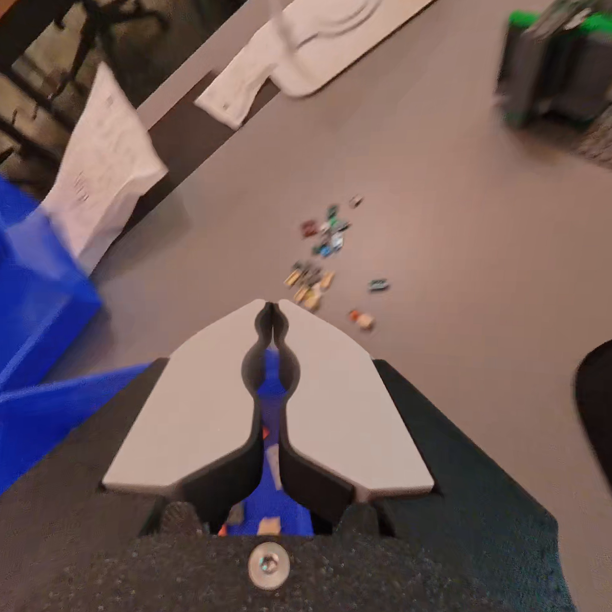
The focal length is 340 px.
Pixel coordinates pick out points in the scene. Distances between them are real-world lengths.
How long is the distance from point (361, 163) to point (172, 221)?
0.764 ft

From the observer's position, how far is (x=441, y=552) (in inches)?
2.13

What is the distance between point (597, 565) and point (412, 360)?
0.521 feet

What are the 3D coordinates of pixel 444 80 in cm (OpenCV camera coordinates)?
(13.6, -22.4, 37.6)

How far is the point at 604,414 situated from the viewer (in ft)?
0.743

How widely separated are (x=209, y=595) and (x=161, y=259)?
0.410 m

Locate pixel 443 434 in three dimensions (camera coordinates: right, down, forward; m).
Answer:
(0.029, 0.028, 0.076)

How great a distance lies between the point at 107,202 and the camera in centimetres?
40.0

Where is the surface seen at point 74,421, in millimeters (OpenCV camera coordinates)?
(-247, 124, 336)

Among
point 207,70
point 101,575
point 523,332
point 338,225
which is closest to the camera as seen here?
point 101,575

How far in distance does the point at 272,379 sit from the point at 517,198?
0.827 feet

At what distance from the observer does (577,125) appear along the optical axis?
31.5 centimetres

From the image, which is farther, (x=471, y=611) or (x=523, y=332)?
(x=523, y=332)

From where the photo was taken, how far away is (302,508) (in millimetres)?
258

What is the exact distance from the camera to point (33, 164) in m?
1.941

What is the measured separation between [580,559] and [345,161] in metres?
0.368

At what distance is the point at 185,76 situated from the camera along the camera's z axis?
521mm

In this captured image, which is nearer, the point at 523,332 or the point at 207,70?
the point at 523,332

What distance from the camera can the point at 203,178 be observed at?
433mm

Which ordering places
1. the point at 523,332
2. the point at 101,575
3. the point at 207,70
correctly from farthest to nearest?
1. the point at 207,70
2. the point at 523,332
3. the point at 101,575

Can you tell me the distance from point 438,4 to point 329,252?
0.311m

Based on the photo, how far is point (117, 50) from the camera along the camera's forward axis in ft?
6.666
